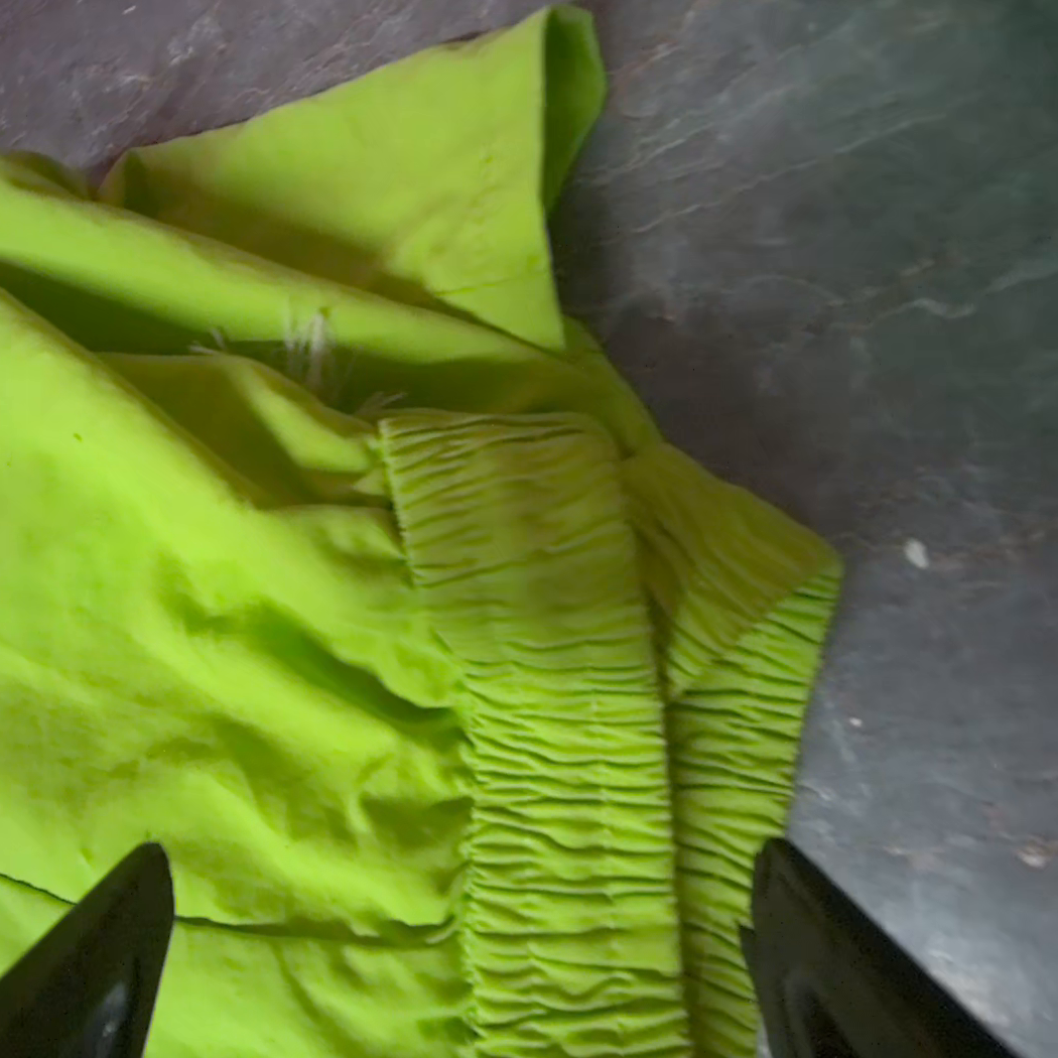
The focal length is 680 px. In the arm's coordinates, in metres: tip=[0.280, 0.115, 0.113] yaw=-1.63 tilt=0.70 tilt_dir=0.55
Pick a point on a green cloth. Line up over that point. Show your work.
Green cloth: pixel (338, 612)
Where the gripper would land: (579, 756)
Error right in the image ~ -0.049 m
Error up in the image ~ 0.032 m
Image right, in the arm's axes = (cos(yaw), sin(yaw)) = (cos(-1.63), sin(-1.63)) = (-0.059, -0.998)
Image up, in the arm's axes = (-sin(yaw), cos(yaw)) = (0.998, -0.059)
Move = error right * image right + error up * image up = -0.049 * (-0.059, -0.998) + 0.032 * (0.998, -0.059) = (0.035, 0.047) m
Goal = tip + move = (0.280, 0.115) + (0.035, 0.047) = (0.315, 0.162) m
Length of the move = sqrt(0.035**2 + 0.047**2) = 0.059 m
Lined up already (within 0.02 m)? 0.059 >= 0.02, so no
